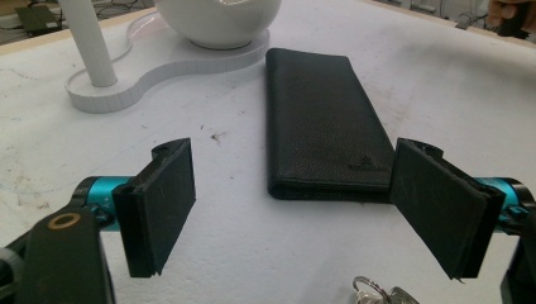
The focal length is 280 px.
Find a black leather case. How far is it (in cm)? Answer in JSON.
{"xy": [330, 148], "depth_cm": 19.4}
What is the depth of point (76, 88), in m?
0.227
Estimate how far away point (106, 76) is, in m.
0.228
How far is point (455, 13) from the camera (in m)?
2.510
